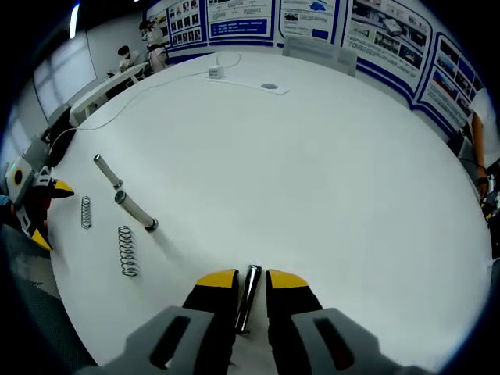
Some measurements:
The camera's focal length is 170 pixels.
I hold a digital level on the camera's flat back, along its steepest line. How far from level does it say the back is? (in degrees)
35 degrees
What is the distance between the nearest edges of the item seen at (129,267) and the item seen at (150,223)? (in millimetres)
20 mm
